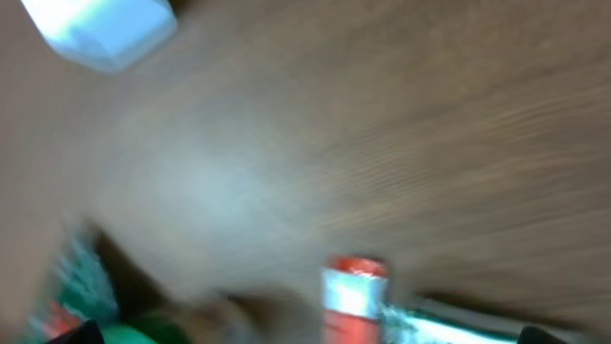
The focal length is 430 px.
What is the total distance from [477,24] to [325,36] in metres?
0.093

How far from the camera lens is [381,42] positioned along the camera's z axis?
26.5 cm

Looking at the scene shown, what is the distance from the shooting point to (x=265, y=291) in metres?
0.303

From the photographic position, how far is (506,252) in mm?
231

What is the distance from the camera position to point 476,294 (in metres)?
0.238

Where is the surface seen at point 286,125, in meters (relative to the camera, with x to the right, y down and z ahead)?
(-0.013, -0.031, 0.296)

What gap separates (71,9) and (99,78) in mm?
91

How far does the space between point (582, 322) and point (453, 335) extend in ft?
0.213

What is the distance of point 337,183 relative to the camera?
278 mm

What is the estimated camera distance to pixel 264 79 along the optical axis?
0.305m

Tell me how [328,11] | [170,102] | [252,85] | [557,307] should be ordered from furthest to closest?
[170,102], [252,85], [328,11], [557,307]

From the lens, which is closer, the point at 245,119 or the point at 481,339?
the point at 481,339

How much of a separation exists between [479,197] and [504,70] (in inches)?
2.76

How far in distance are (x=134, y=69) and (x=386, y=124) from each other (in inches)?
8.87

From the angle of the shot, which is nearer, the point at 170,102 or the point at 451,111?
the point at 451,111

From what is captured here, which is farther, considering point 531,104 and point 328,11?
point 328,11

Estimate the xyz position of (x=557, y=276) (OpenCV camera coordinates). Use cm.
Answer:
(13.3, 5.5, 22.0)

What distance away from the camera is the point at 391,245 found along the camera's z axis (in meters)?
0.261

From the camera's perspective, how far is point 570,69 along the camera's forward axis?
21.8 cm

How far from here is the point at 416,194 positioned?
0.834 feet

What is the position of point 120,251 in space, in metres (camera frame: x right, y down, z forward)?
(-0.163, 0.070, 0.374)

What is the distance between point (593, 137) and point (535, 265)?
0.235ft

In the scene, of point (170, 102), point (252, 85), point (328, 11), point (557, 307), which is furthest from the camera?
point (170, 102)
